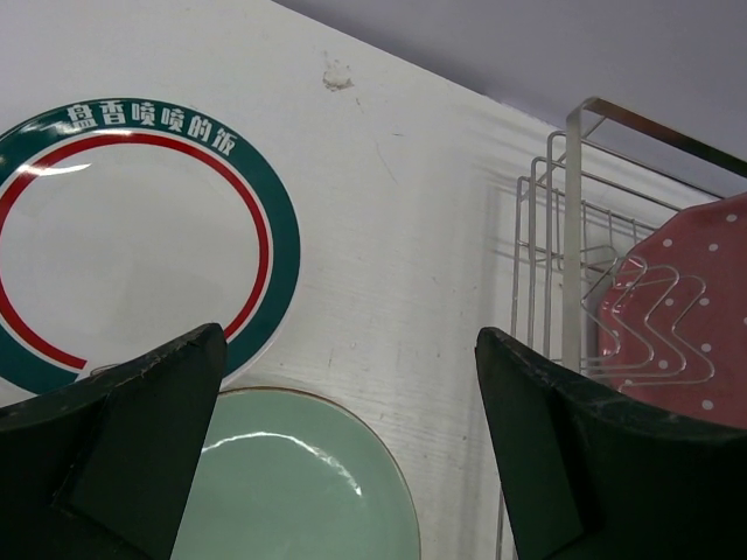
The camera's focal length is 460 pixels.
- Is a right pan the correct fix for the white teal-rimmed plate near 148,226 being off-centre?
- no
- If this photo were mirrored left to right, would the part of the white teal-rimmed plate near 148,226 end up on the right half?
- yes
